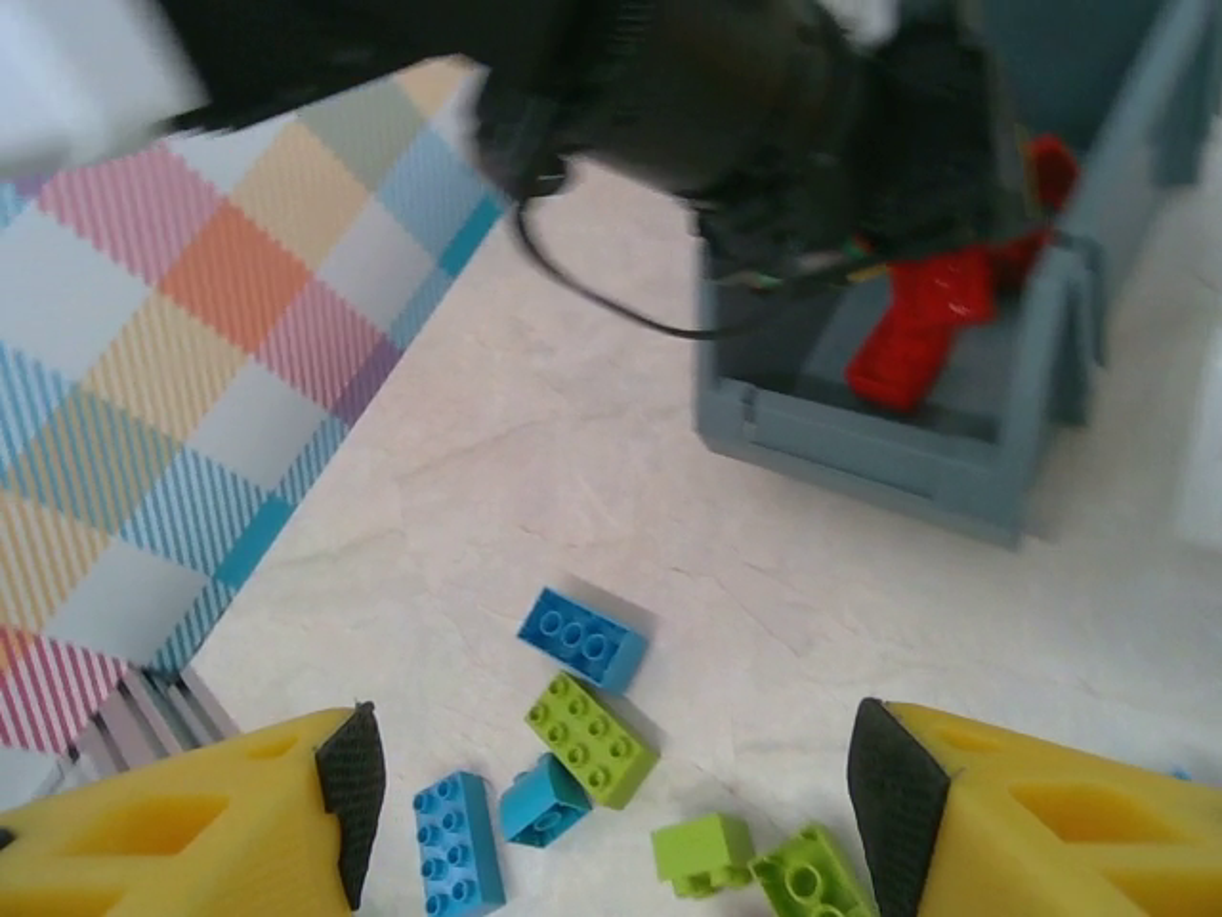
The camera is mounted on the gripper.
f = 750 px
What is the maximum extent of the lime green lego at x=608, y=759, in m? Number only.
0.065
From this photo, how wide is the lime green lego at x=608, y=759, in m? Number only.
0.032
What gripper opening do I need for the small blue lego at x=545, y=801, in m? Number only.
0.039
